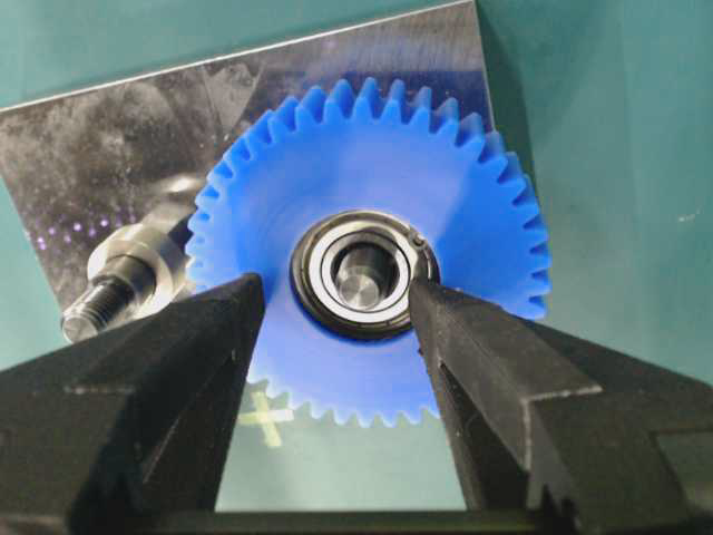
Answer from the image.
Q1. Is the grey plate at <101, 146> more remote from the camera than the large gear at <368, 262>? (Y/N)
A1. Y

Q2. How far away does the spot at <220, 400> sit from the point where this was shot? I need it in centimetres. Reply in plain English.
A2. Relative to the camera, the spot at <220, 400> sits at a depth of 12.9 cm.

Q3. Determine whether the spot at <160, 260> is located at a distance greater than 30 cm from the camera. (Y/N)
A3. N

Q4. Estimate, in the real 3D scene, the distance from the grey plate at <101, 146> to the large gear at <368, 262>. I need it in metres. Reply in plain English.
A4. In the real scene, the grey plate at <101, 146> and the large gear at <368, 262> are separated by 0.095 m, point to point.

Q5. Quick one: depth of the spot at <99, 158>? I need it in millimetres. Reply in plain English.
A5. The spot at <99, 158> is at a depth of 208 mm.

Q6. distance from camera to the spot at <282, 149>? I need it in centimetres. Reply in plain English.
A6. Along the camera's viewing axis, the spot at <282, 149> is 15.2 cm out.

